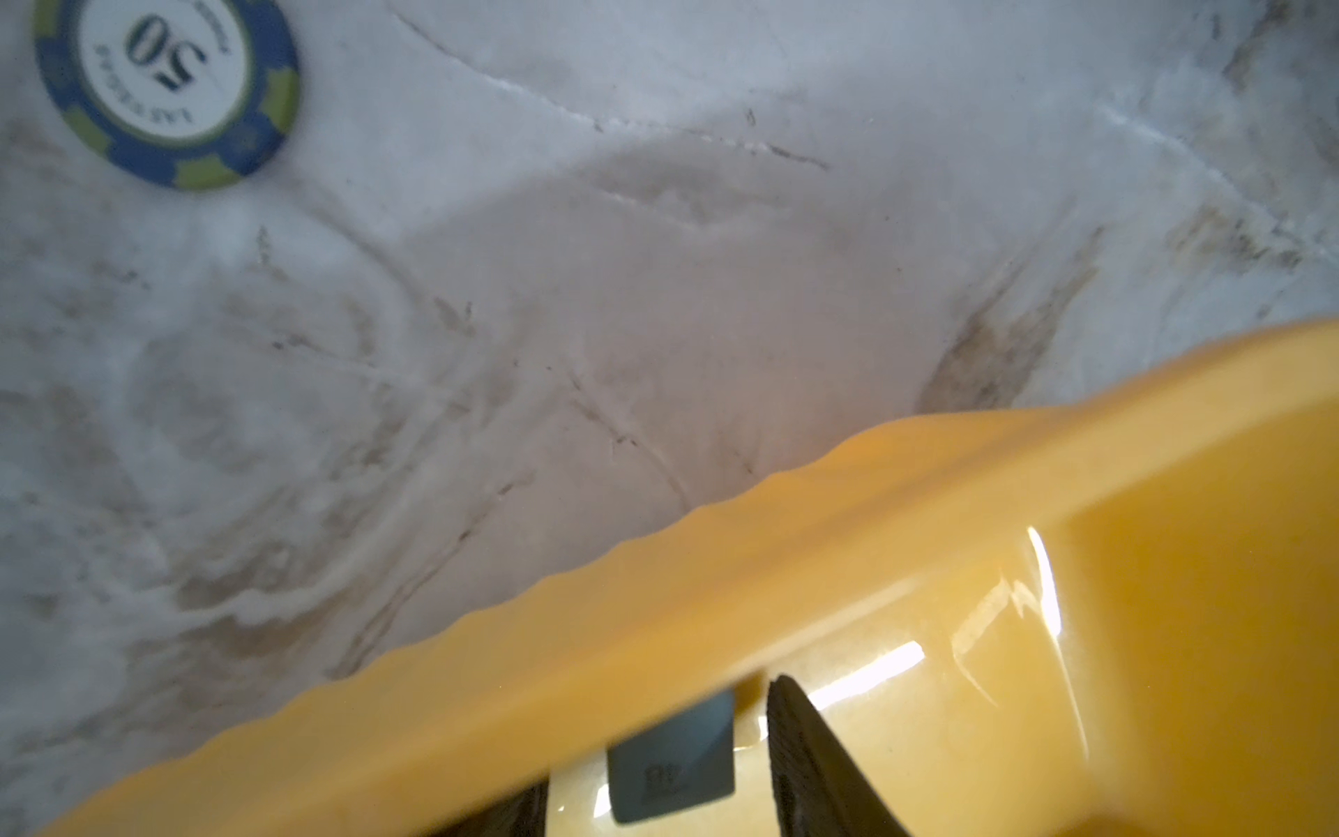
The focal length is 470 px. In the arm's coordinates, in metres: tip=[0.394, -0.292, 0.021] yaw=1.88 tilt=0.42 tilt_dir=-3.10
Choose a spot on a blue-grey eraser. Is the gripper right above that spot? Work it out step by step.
Blue-grey eraser: at (674, 768)
Spot straight below the gripper: (662, 701)
Offset right in the picture ~ 0.001 m
Offset up in the picture ~ -0.008 m
Picture right, in the arm's axes = (cos(yaw), sin(yaw)) = (cos(1.88), sin(1.88)) = (-0.304, 0.953)
Picture up, in the arm's axes = (-sin(yaw), cos(yaw)) = (-0.953, -0.304)
Move = offset right * picture right + offset up * picture up = 0.001 * (-0.304, 0.953) + (-0.008) * (-0.953, -0.304) = (0.007, 0.003) m
Target = tip + move = (0.394, -0.292) + (0.007, 0.003) = (0.401, -0.289) m
Length of the move = sqrt(0.007**2 + 0.003**2) = 0.008 m
Lined up (within 0.02 m)? 0.008 < 0.02, so yes
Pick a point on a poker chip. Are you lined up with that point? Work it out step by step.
Poker chip: at (166, 88)
Spot straight below the gripper: (662, 701)
Offset right in the picture ~ -0.085 m
Offset up in the picture ~ 0.107 m
Picture right, in the arm's axes = (cos(yaw), sin(yaw)) = (cos(1.88), sin(1.88)) = (-0.304, 0.953)
Picture up, in the arm's axes = (-sin(yaw), cos(yaw)) = (-0.953, -0.304)
Move = offset right * picture right + offset up * picture up = -0.085 * (-0.304, 0.953) + 0.107 * (-0.953, -0.304) = (-0.076, -0.114) m
Target = tip + move = (0.394, -0.292) + (-0.076, -0.114) = (0.318, -0.406) m
Length of the move = sqrt((-0.076)**2 + (-0.114)**2) = 0.137 m
Lined up (within 0.02 m)? 0.137 >= 0.02, so no
